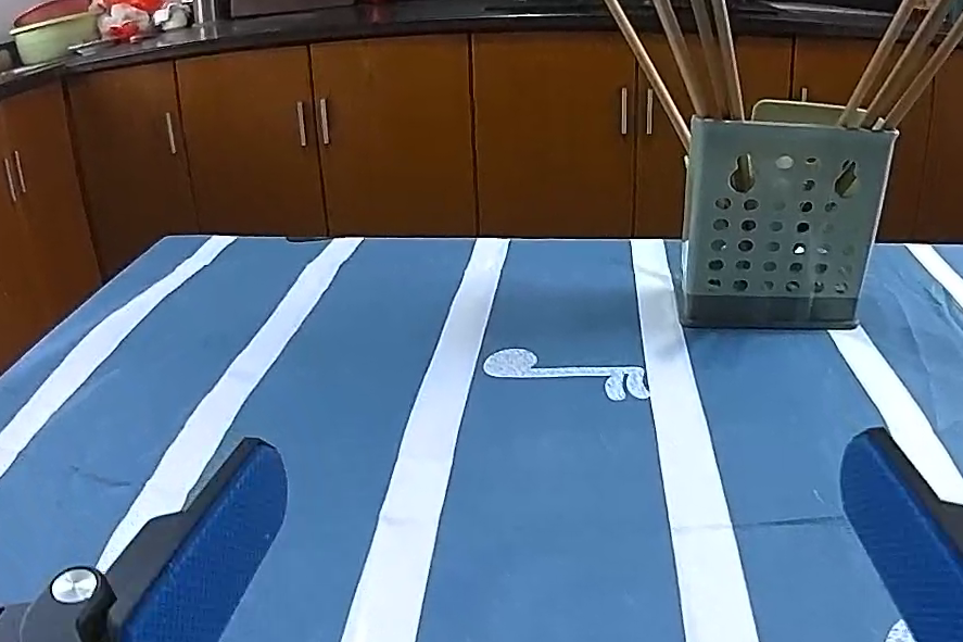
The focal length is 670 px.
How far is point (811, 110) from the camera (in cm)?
43.4
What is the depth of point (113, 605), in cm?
6.2
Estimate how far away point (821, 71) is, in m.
1.496
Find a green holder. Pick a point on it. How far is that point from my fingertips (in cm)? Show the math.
Where the fingertips would meet: at (563, 421), depth ≈ 13.1 cm
Green holder: at (781, 250), depth ≈ 41.9 cm
Forward = object depth - fingertip depth = 41.9 - 13.1 = 28.8 cm
Right of the fingertips ≈ 14.0 cm
Down from the fingertips ≈ -3.2 cm
Total distance = √(forward² + right² + down²) = √(28.8² + 14.0² + (-3.2)²) = 32.2 cm
